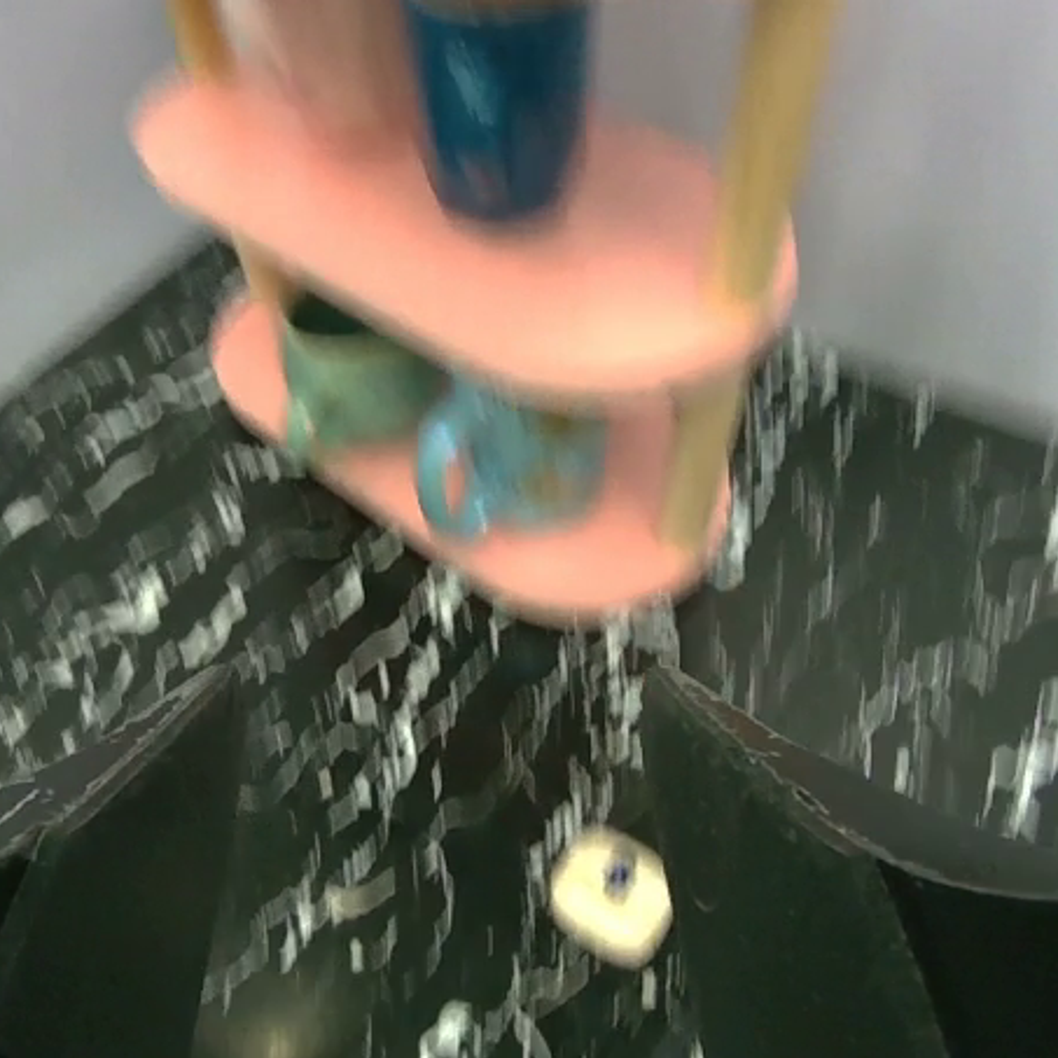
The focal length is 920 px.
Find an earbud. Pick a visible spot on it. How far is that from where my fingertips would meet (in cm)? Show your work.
Where the fingertips would meet: at (434, 689), depth ≈ 14.9 cm
Earbud: at (613, 900), depth ≈ 41.5 cm
Ahead = object depth - fingertip depth = 41.5 - 14.9 = 26.6 cm
Right of the fingertips ≈ 7.8 cm
Down from the fingertips ≈ 13.1 cm
Total distance = √(ahead² + right² + down²) = √(26.6² + 7.8² + 13.1²) = 30.7 cm
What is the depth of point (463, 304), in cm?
40.8
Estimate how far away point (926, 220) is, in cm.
54.4
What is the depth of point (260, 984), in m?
0.429
